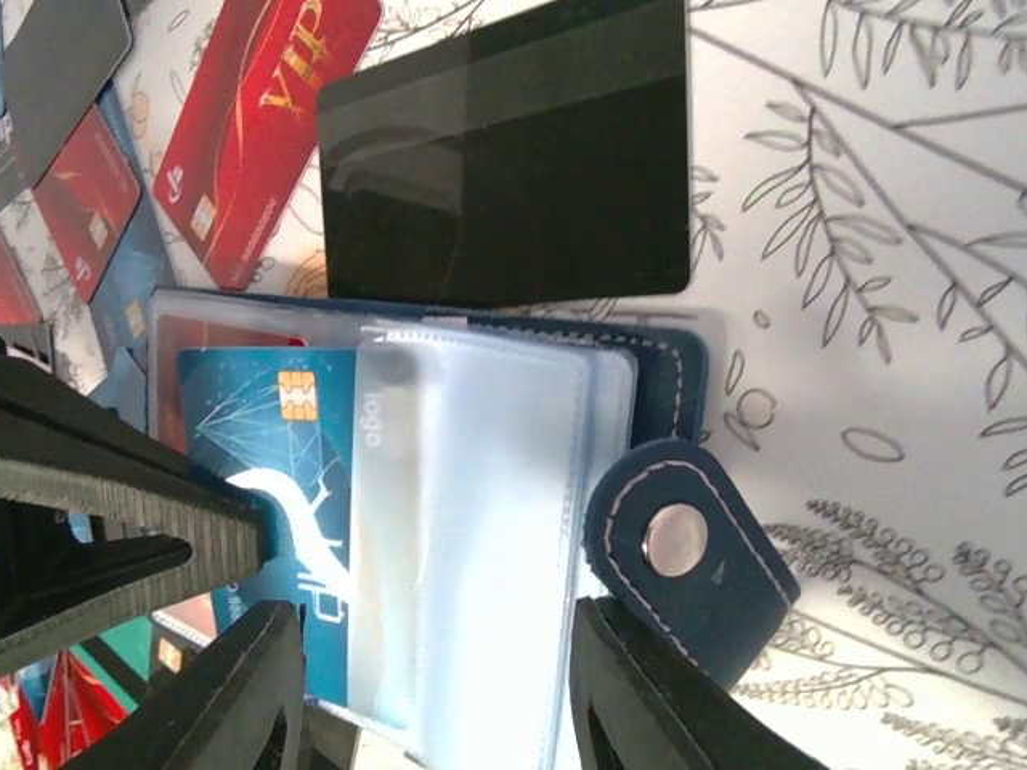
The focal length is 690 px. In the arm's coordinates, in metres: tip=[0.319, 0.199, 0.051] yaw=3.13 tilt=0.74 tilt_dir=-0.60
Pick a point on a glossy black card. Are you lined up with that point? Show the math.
Glossy black card: at (506, 140)
Where the gripper would land if lowered vertically: (561, 574)
Offset right in the picture ≈ -0.016 m
Offset up in the picture ≈ 0.079 m
Picture right, in the arm's axes = (cos(yaw), sin(yaw)) = (cos(3.13), sin(3.13)) = (-1.000, 0.012)
Picture up, in the arm's axes = (-sin(yaw), cos(yaw)) = (-0.012, -1.000)
Move = offset right × picture right + offset up × picture up = -0.016 × (-1.000, 0.012) + 0.079 × (-0.012, -1.000) = (0.015, -0.079) m
Target = tip + move = (0.319, 0.199) + (0.015, -0.079) = (0.334, 0.120) m
Length of the move = √(0.015² + (-0.079)²) = 0.080 m
Lined up (within 0.02 m)? 0.080 ≥ 0.02, so no
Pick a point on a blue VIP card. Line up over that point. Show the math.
Blue VIP card: at (265, 393)
Where the gripper would land if lowered vertically: (561, 574)
Offset right in the picture ≈ -0.066 m
Offset up in the picture ≈ 0.030 m
Picture right, in the arm's axes = (cos(yaw), sin(yaw)) = (cos(3.13), sin(3.13)) = (-1.000, 0.012)
Picture up, in the arm's axes = (-sin(yaw), cos(yaw)) = (-0.012, -1.000)
Move = offset right × picture right + offset up × picture up = -0.066 × (-1.000, 0.012) + 0.030 × (-0.012, -1.000) = (0.066, -0.031) m
Target = tip + move = (0.319, 0.199) + (0.066, -0.031) = (0.385, 0.168) m
Length of the move = √(0.066² + (-0.031)²) = 0.073 m
Lined up already (within 0.02 m)? 0.073 ≥ 0.02, so no
